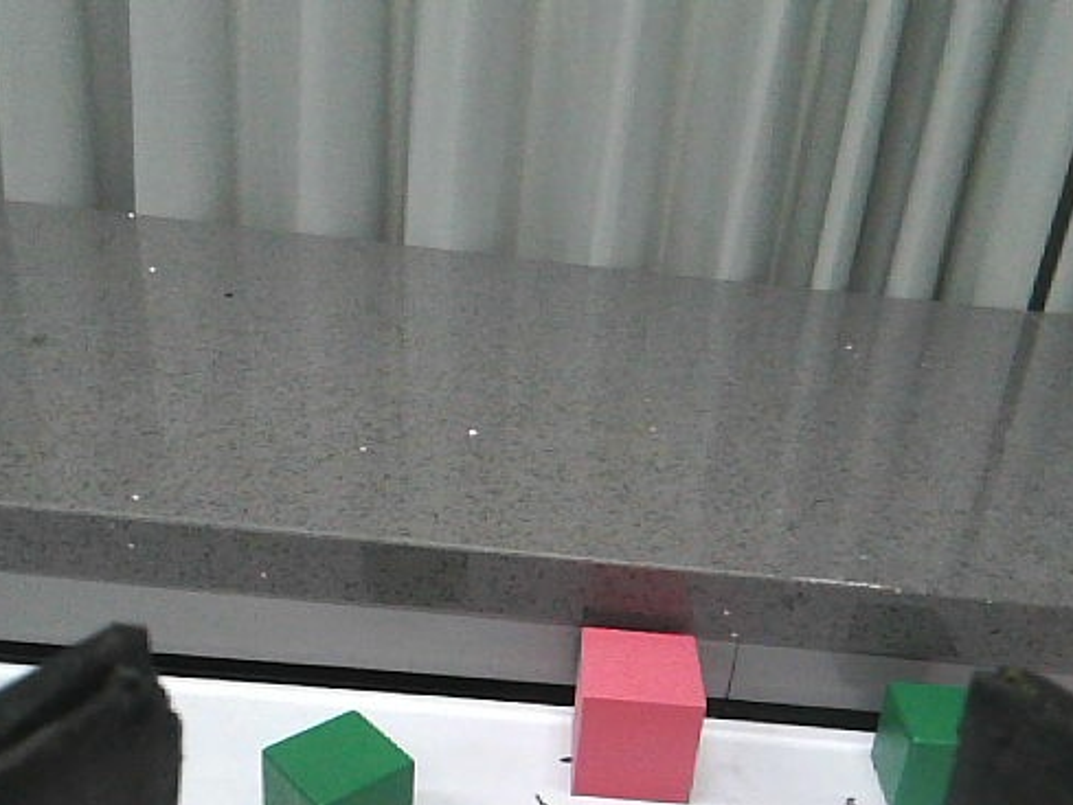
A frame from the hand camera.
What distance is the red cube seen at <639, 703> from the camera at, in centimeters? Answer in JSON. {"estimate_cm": 51}
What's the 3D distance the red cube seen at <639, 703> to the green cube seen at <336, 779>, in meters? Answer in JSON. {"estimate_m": 0.14}
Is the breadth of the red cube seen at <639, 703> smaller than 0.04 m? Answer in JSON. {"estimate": false}
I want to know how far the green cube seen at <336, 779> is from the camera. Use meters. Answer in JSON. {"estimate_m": 0.46}
